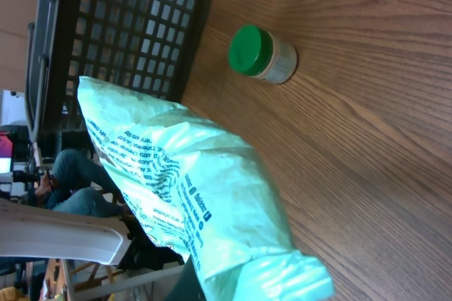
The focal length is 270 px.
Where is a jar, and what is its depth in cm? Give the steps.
Position in the image: (263, 57)
Edge pixels: (231, 42), (295, 69)
Size in pixels = √((295 − 231)² + (69 − 42)²) = 69 px
True size ≈ 10.1 cm
Distance from the camera = focal length × true size / size in pixels = 270 × 10.1 / 69 = 39.5 cm
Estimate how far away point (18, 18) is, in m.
0.665
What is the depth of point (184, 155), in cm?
8.2
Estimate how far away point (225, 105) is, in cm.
53.4
